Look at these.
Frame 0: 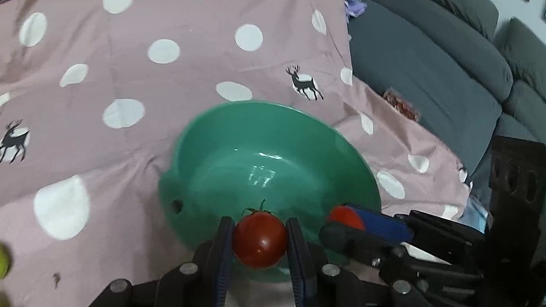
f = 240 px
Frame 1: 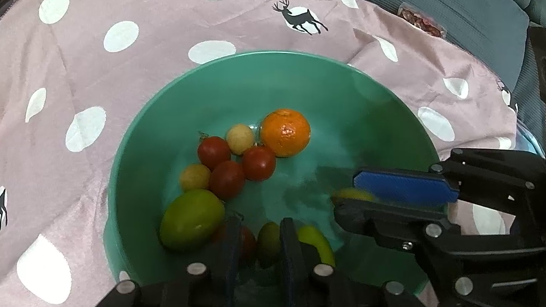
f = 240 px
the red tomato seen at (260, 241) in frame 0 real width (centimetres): 2.9
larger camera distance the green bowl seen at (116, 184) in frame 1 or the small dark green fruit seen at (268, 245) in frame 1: small dark green fruit
